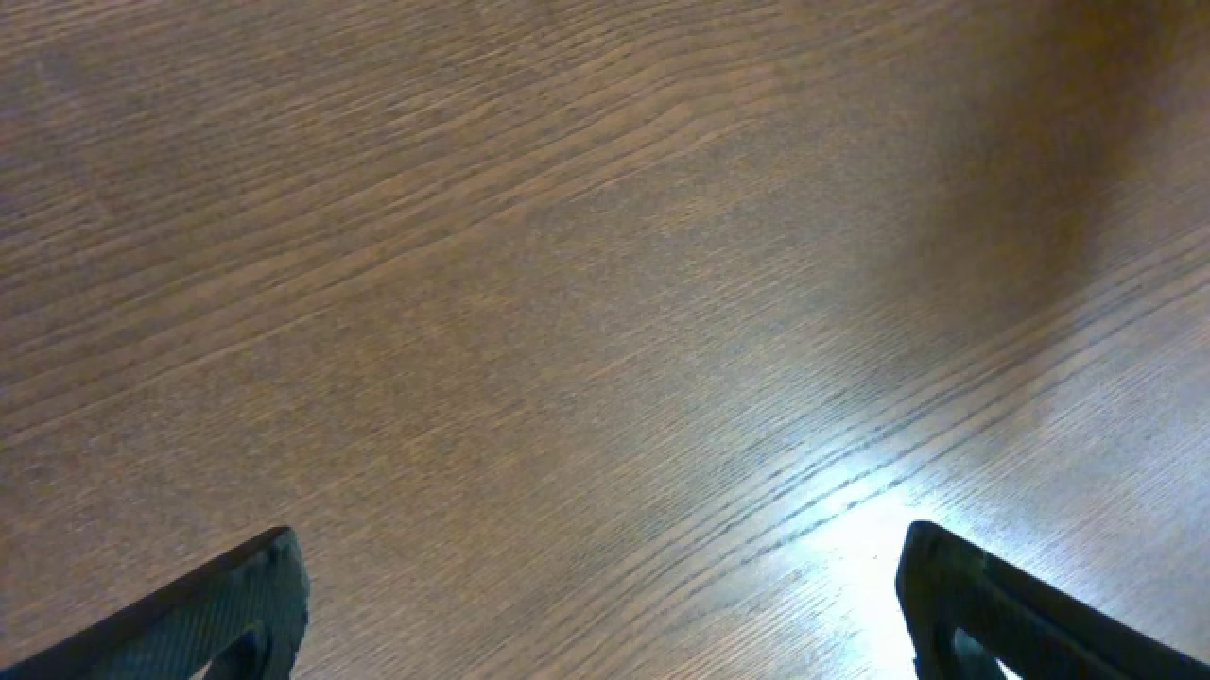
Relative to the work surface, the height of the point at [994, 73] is zero millimetres.
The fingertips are one hundred twenty-nine millimetres off the work surface.
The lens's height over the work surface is two hundred twenty-one millimetres.
